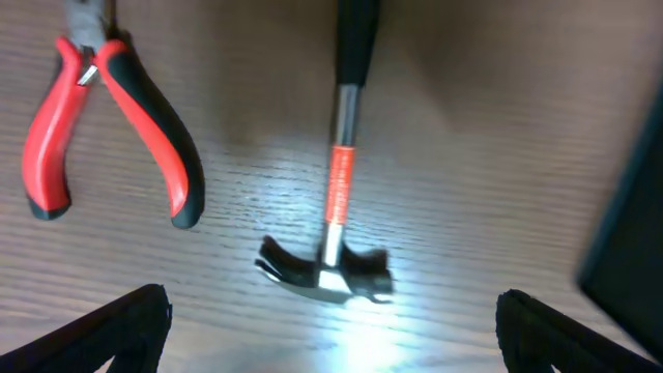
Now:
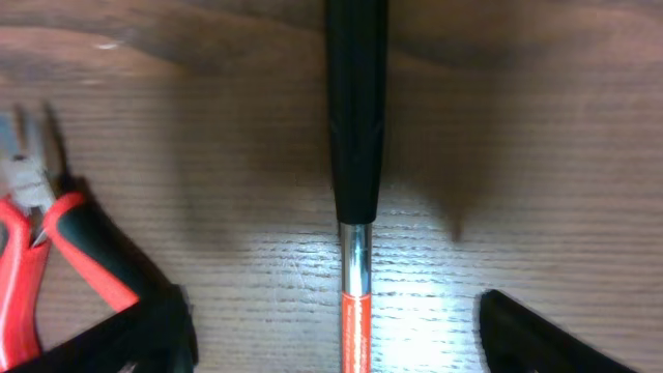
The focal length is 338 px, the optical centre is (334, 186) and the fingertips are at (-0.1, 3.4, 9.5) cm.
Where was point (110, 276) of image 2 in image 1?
[147, 118]
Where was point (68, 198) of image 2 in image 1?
[117, 43]
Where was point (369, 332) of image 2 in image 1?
[350, 180]
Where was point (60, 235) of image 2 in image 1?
[108, 71]
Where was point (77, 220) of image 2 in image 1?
[123, 64]
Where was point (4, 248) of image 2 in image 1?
[57, 77]
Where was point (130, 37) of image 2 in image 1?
out of view
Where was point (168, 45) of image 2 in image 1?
out of view
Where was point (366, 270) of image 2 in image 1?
[353, 126]
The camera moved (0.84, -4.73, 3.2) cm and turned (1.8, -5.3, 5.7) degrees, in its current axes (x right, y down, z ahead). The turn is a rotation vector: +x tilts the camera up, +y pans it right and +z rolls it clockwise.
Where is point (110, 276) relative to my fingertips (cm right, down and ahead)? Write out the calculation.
Same point in image 1: (147, 118)
Lens distortion: small
Corrected for the turn = (147, 118) rotated by (-1.8, 5.3, -5.7) degrees = (182, 148)
Parallax in y = 148 - 276 = -128 px
Pixels from centre = 148 - 186 = -38 px
Depth = (focal length * move down - pixels from centre * move ahead) / parallax = (338 * (-4.73) - (-38) * 3.2) / (-128) = (-1598.74 - (-121.6)) / (-128) = -1477.14 / (-128) = 11.5 cm
Right of the camera = (x - centre x) * depth / focal length = (110 - 334) * 11.5 / 338 = -7.6 cm
Down from the camera = (y - centre y) * depth / focal length = (276 - 186) * 11.5 / 338 = 3.1 cm
From the fingertips = (right, down, depth) - fingertips = (-7.6, 3.1, 11.5) - (-0.1, 3.4, 9.5) = (-7.5, -0.3, 2.0) cm
Between the fingers? no
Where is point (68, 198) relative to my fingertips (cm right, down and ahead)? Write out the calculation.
Same point in image 1: (117, 43)
Lens distortion: small
Corrected for the turn = (117, 43) rotated by (-1.8, 5.3, -5.7) degrees = (149, 82)
Parallax in y = 82 - 198 = -116 px
Pixels from centre = 82 - 186 = -104 px
Depth = (focal length * move down - pixels from centre * move ahead) / parallax = (338 * (-4.73) - (-104) * 3.2) / (-116) = (-1598.74 - (-332.8)) / (-116) = -1265.94 / (-116) = 10.9 cm
Right of the camera = (x - centre x) * depth / focal length = (68 - 334) * 10.9 / 338 = -8.6 cm
Down from the camera = (y - centre y) * depth / focal length = (198 - 186) * 10.9 / 338 = 0.4 cm
From the fingertips = (right, down, depth) - fingertips = (-8.6, 0.4, 10.9) - (-0.1, 3.4, 9.5) = (-8.5, -3.0, 1.4) cm
Between the fingers? no
